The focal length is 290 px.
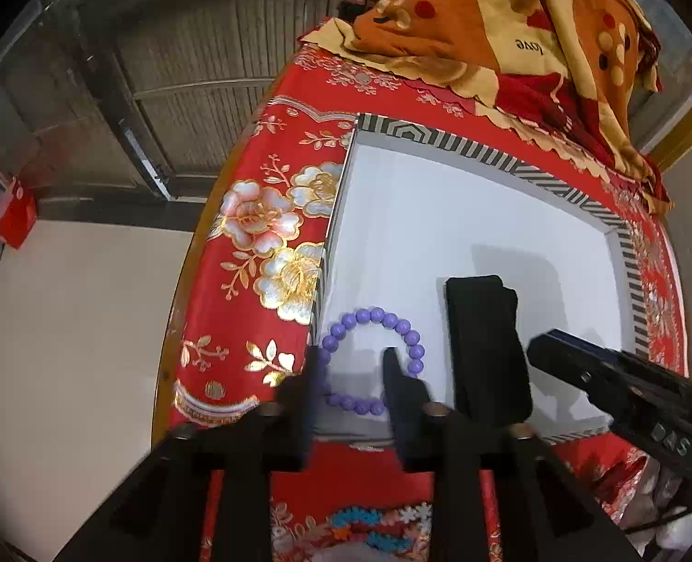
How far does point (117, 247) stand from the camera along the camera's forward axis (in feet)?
3.283

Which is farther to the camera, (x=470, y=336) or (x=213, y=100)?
(x=213, y=100)

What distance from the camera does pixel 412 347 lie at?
172 millimetres

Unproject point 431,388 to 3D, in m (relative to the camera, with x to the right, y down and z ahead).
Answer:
(0.055, 0.069, 0.168)

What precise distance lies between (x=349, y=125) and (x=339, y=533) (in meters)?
0.327

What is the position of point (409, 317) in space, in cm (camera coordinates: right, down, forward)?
(4.2, 2.4, 18.3)

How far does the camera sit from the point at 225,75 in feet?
1.822

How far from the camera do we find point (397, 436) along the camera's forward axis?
76 millimetres

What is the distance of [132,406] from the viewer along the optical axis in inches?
32.04

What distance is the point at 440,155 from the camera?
0.221m

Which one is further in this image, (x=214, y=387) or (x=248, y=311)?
(x=248, y=311)

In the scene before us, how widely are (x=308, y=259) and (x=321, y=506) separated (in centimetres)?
16.6

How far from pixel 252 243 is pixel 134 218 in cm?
128.9

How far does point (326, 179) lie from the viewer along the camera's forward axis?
0.216m

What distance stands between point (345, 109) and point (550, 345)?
0.267 m

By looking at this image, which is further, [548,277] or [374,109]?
[374,109]

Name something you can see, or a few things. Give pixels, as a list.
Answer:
- purple bead bracelet [372,361]

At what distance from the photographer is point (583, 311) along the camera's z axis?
0.200 metres
